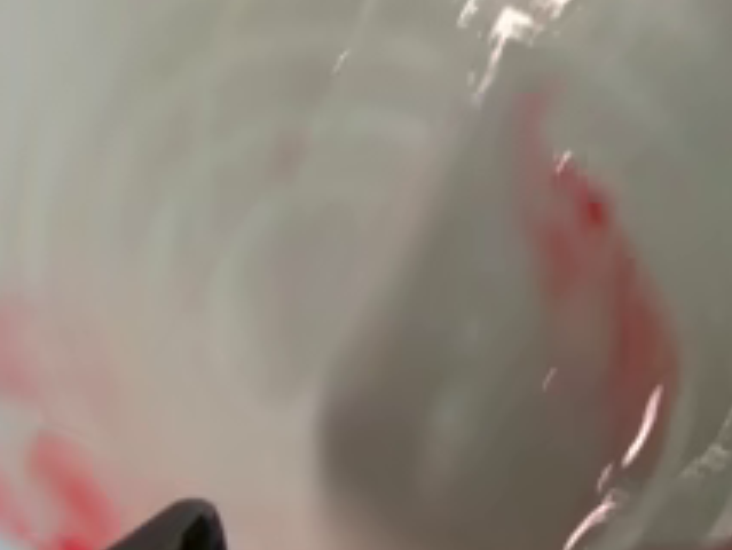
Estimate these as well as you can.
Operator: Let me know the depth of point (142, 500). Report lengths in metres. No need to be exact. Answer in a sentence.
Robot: Measured from the camera, point (142, 500) is 0.14 m away.
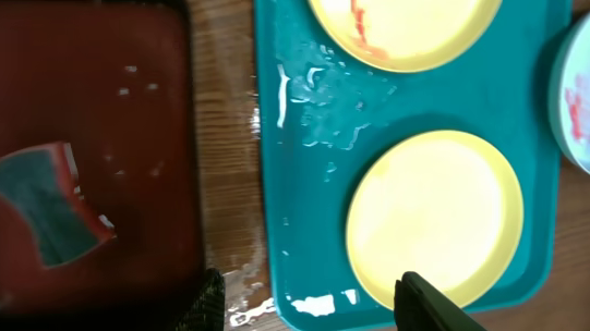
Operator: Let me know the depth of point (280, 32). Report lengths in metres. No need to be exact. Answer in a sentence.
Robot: Measured from the camera, point (280, 32) is 0.31 m away.
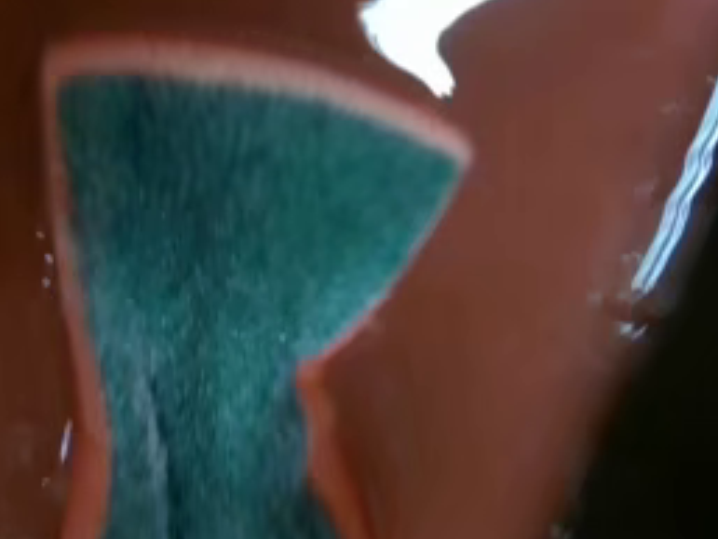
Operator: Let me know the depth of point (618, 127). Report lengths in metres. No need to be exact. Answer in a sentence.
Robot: Measured from the camera, point (618, 127) is 0.14 m away.
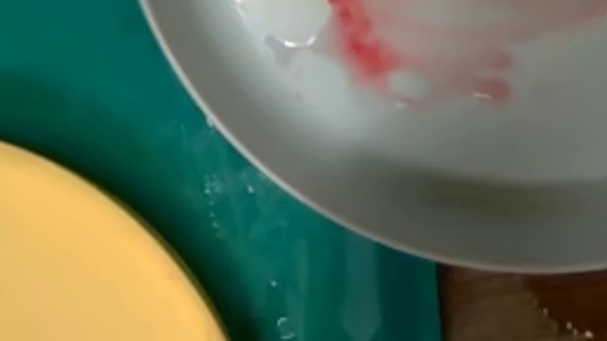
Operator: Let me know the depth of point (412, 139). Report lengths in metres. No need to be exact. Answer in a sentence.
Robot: Measured from the camera, point (412, 139) is 0.20 m away.
